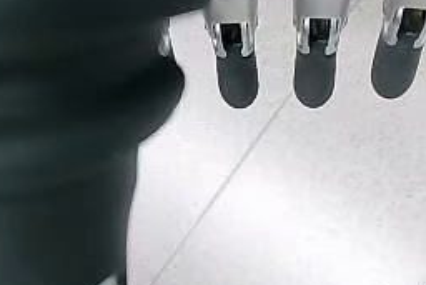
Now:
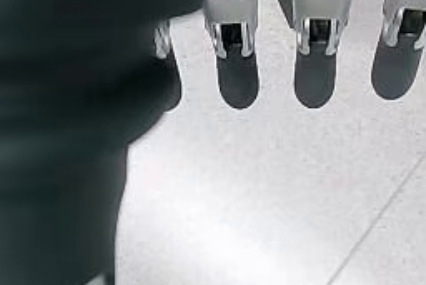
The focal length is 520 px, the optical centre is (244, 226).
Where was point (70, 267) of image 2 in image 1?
on the gripper
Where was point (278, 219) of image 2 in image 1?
[179, 145]
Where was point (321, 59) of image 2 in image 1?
on the gripper
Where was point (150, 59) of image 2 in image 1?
on the gripper
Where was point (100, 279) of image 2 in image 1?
on the gripper
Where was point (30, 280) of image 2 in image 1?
on the gripper
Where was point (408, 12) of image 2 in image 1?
on the gripper
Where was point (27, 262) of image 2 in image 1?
on the gripper
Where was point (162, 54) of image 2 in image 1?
on the gripper
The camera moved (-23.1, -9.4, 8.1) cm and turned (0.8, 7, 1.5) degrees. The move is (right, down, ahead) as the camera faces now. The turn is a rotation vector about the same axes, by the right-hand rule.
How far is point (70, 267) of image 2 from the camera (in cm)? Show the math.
Match in image 1: it moves with the camera, so can't triangulate
Depth ≈ 7.2 cm
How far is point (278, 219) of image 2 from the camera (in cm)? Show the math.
Match in image 1: (179, 145)
Lens distortion: small
With the camera's turn undone = (179, 145) rotated by (-0.8, -7, -1.5) degrees = (111, 153)
Parallax in x = 111 - 278 = -167 px
Pixels from centre = 111 - 244 = -133 px
Depth = (focal length * move right - pixels from centre * move ahead) / parallax = (520 * (-23.1) - (-133) * 8.1) / (-167) = (-12012 - (-1077.3)) / (-167) = -10934.7 / (-167) = 65.5 cm
